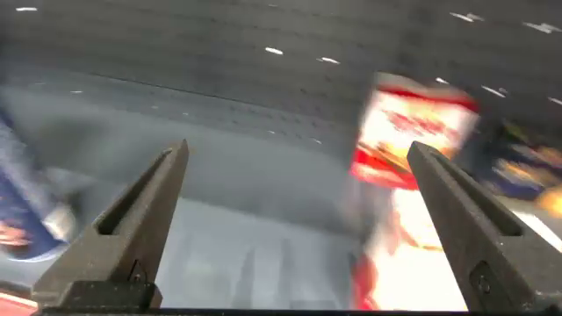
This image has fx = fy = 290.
Question: When you look at this photo, can you tell me which of the two, point (255,280) or point (252,132), is positioned farther away from the camera that took it?
Answer: Point (252,132) is further.

Question: Give me the range from the camera to point (312,180).
Answer: It's 42.9 centimetres away.

Question: As seen in the photo, which lies farther from the camera: point (304,263) or point (196,167)?
Answer: Point (196,167) is the farther one.

Question: Say the depth of point (355,230).
Answer: The depth is 37.1 centimetres.

Question: Quick one: depth of point (126,157)?
Answer: About 43.1 centimetres from the camera.

